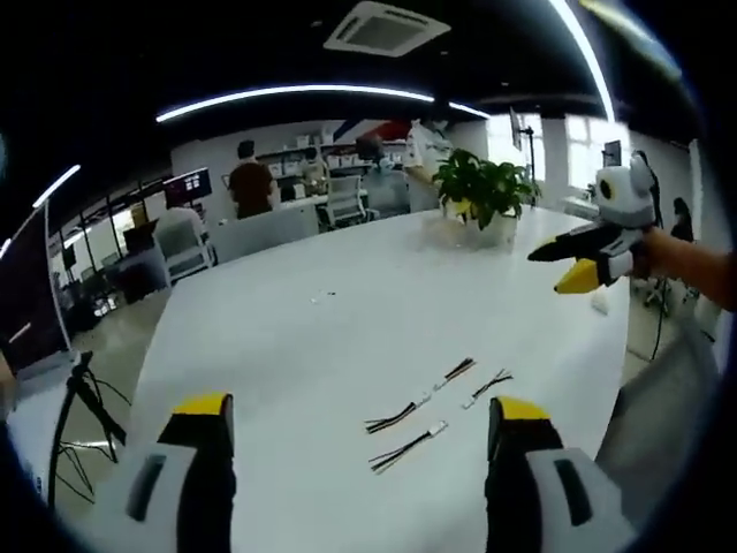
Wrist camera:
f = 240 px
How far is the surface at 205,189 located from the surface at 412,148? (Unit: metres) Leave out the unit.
2.75

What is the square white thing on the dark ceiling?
It looks like a ceiling air conditioning unit.

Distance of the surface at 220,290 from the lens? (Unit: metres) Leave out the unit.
0.69

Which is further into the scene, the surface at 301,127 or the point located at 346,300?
surface at 301,127

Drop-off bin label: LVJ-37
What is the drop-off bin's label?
The drop-off bin's label is LVJ-37.

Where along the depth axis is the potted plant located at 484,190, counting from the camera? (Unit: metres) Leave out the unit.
0.66

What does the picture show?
A wide-angle view of an office with a big white surface holding some short cables and a leafy plant, with gripper jaws in the foreground and people behind.

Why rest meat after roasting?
Resting lets the juices settle back into the meat so it stays moist when cut.

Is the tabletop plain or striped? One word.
Plain

